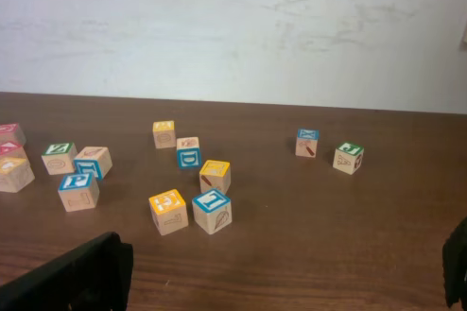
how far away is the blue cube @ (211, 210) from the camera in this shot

about 31.6 centimeters

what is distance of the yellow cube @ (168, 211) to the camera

about 31.6 centimeters

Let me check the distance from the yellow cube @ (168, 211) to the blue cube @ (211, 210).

about 4.4 centimeters

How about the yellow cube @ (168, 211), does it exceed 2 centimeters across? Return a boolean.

true

